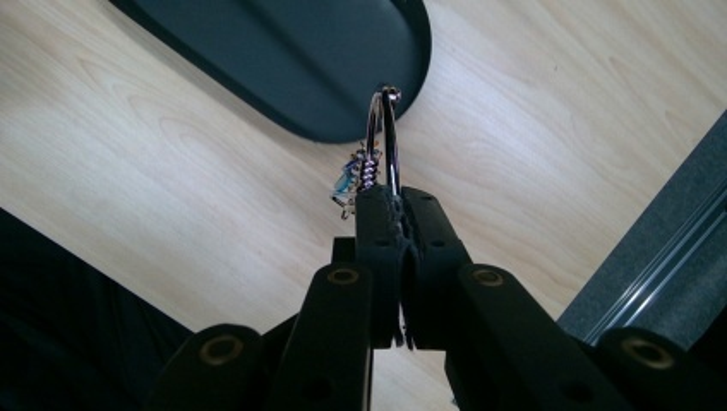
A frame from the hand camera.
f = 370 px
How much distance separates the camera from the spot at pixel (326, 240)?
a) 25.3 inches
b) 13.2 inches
b)
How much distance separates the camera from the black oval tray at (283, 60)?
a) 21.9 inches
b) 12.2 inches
b)
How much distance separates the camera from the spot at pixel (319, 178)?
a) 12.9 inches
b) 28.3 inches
a)
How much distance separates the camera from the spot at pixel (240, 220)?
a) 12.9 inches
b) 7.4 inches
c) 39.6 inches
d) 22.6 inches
a)
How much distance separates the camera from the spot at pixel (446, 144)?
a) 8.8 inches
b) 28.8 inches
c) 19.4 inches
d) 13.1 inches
d)
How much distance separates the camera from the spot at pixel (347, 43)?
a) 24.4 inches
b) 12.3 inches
b)
